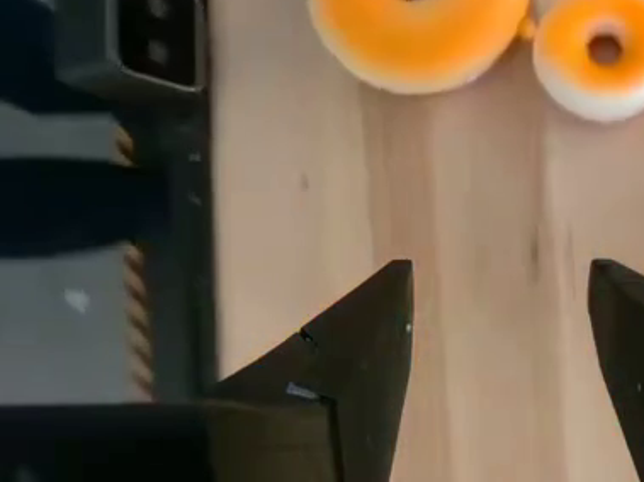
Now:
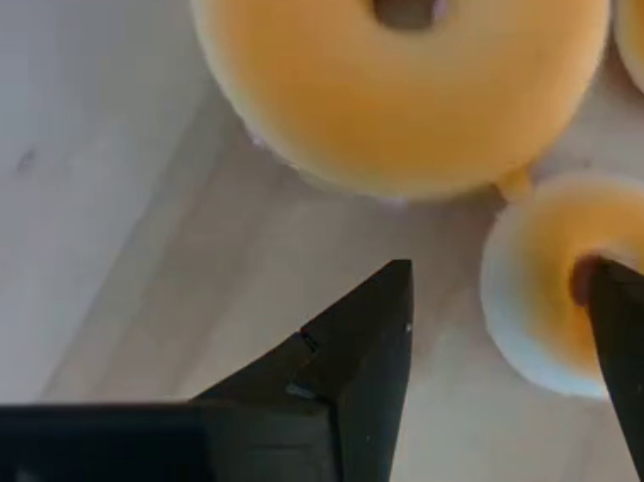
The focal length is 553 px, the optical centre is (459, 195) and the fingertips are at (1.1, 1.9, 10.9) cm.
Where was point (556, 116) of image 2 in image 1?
out of view
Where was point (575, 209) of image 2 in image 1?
[566, 18]
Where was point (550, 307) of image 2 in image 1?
[588, 76]
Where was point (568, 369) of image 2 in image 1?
[621, 98]
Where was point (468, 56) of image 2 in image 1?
out of view
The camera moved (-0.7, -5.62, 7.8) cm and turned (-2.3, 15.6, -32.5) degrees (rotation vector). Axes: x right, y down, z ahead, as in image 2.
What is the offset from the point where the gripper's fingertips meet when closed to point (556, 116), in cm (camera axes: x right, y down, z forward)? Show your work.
Match in image 1: out of view, so can't triangulate
Estimated depth: about 10.3 cm
Right of the camera = (x - centre x) * depth / focal length = (556 - 459) * 10.3 / 553 = 1.8 cm
Down from the camera = (y - centre y) * depth / focal length = (116 - 195) * 10.3 / 553 = -1.5 cm
From the fingertips = (right, down, depth) - fingertips = (1.8, -1.5, 10.3) - (1.1, 1.9, 10.9) = (0.7, -3.4, -0.6) cm
Is that point where the fingertips would close? no
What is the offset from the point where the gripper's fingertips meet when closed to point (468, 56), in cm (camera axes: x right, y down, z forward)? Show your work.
Match in image 1: out of view, so can't triangulate
Estimated depth: about 9.7 cm
Right of the camera = (x - centre x) * depth / focal length = (468 - 459) * 9.7 / 553 = 0.2 cm
Down from the camera = (y - centre y) * depth / focal length = (56 - 195) * 9.7 / 553 = -2.4 cm
From the fingertips = (right, down, depth) - fingertips = (0.2, -2.4, 9.7) - (1.1, 1.9, 10.9) = (-0.9, -4.3, -1.2) cm
Is that point where the fingertips would close? no
